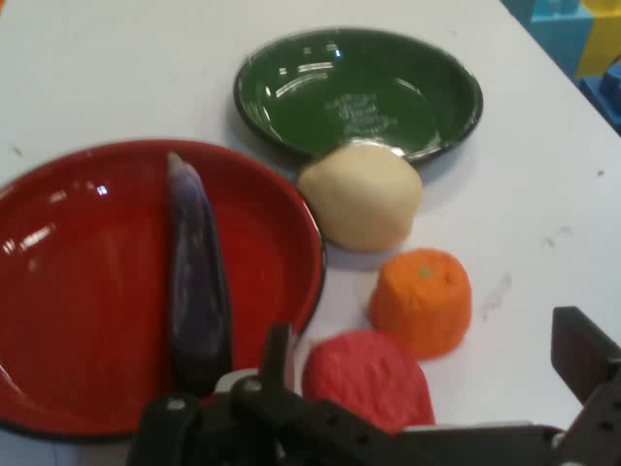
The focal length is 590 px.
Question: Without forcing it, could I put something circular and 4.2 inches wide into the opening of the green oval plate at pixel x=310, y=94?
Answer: yes

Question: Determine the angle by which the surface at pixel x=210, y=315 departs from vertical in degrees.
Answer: 86 deg

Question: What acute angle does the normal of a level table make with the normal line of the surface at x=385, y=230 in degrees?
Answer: 86 deg

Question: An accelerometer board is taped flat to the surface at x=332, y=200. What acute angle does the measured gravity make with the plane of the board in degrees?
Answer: 21 deg

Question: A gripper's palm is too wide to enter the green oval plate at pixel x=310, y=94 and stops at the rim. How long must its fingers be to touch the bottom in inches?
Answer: 1.1 inches

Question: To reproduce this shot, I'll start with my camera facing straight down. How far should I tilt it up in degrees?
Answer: 44 deg

